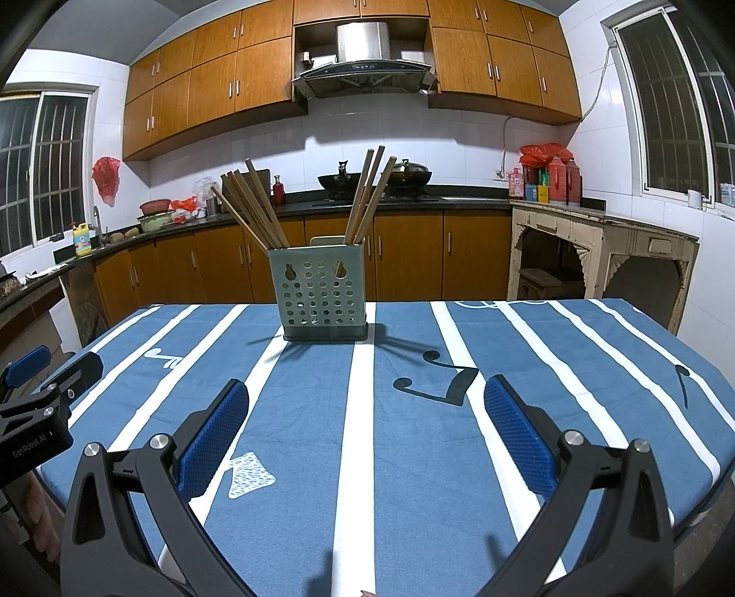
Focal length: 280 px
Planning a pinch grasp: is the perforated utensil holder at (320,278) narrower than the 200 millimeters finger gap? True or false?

true

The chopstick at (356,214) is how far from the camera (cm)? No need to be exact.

33

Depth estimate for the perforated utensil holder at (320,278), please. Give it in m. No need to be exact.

0.38

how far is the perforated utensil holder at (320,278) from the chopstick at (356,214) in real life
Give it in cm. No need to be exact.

10

